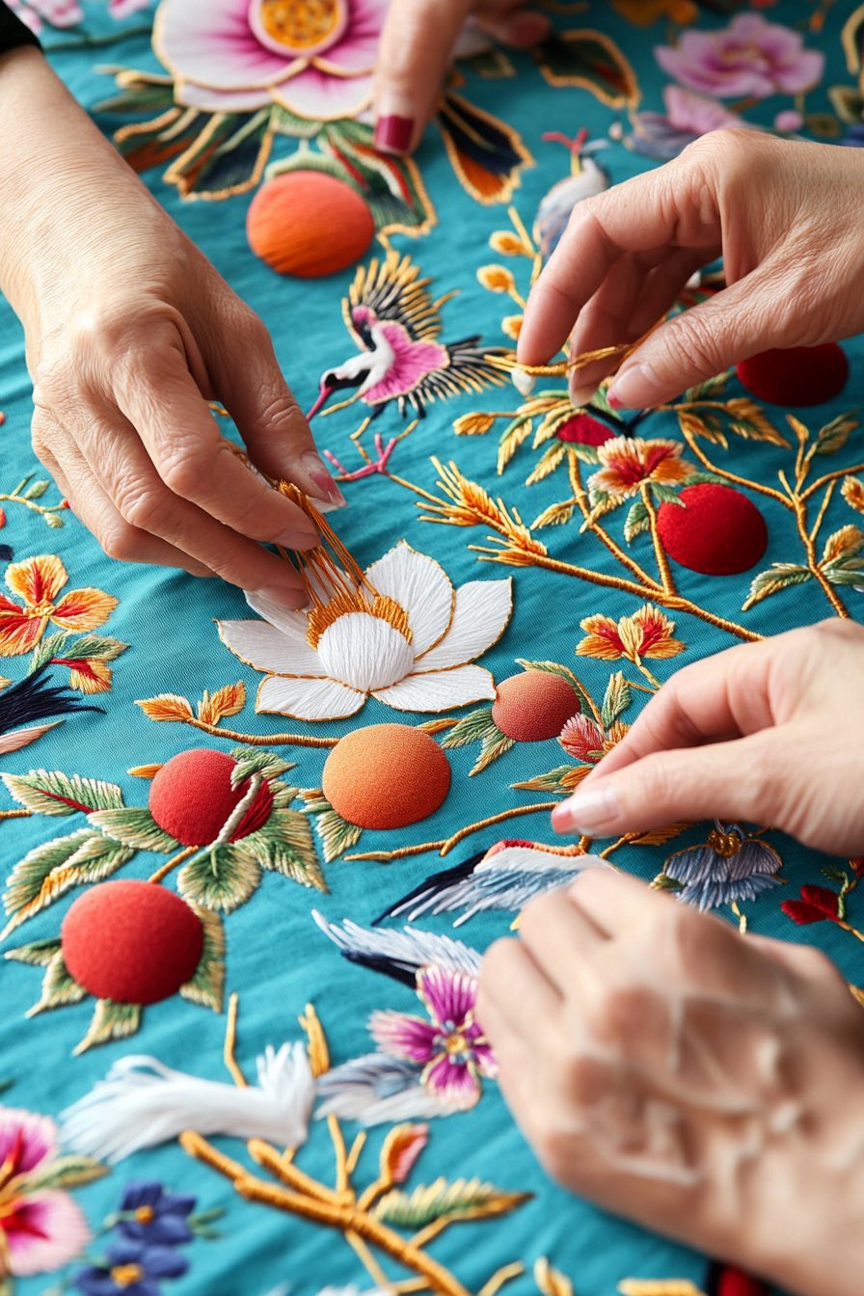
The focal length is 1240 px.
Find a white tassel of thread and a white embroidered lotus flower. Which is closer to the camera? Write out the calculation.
White tassel of thread: at (189, 1104), depth ≈ 36.6 cm
White embroidered lotus flower: at (373, 639), depth ≈ 47.8 cm
Depths: 36.6 < 47.8
Closer: white tassel of thread
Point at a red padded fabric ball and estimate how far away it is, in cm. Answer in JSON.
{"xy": [131, 941], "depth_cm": 39.5}
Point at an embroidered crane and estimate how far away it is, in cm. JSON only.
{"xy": [403, 343], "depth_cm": 58.4}
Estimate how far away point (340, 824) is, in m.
0.439
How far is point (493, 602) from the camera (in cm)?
49.8
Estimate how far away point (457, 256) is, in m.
0.622
